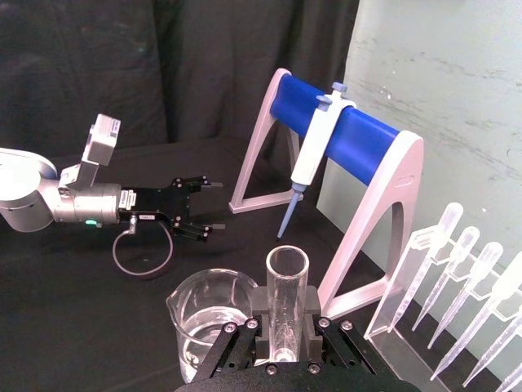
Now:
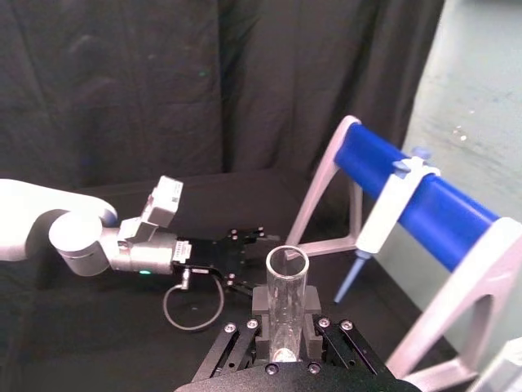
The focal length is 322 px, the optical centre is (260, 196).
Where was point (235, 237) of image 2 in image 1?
[179, 185]
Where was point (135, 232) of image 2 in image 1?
[76, 176]
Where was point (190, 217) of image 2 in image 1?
[137, 183]
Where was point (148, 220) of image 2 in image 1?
[87, 159]
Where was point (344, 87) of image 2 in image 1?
[281, 53]
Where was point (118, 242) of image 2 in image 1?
[59, 190]
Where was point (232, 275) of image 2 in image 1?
[178, 218]
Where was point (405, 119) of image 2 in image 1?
hidden
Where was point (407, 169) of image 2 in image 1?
[328, 101]
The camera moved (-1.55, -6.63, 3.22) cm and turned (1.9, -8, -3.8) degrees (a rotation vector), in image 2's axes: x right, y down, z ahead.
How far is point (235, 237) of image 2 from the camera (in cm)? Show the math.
Same point in image 1: (179, 185)
Lens distortion: small
Without the rotation = (179, 185) rotated by (-1.9, 8, 3.8) degrees = (226, 192)
Disparity in y = 192 - 237 = -45 px
Pixels from centre = 192 - 196 = -4 px
Depth = (focal length · move down - pixels from centre · move ahead) / disparity = (322 · (-6.63) - (-4) · 3.22) / (-45) = (-2134.86 - (-12.88)) / (-45) = -2121.98 / (-45) = 47.2 cm
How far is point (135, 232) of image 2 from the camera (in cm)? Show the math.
Same point in image 1: (76, 176)
Lens distortion: small
Without the rotation = (76, 176) rotated by (-1.9, 8, 3.8) degrees = (133, 178)
Disparity in y = 178 - 232 = -54 px
Pixels from centre = 178 - 196 = -18 px
Depth = (focal length · move down - pixels from centre · move ahead) / disparity = (322 · (-6.63) - (-18) · 3.22) / (-54) = (-2134.86 - (-57.96)) / (-54) = -2076.9 / (-54) = 38.5 cm
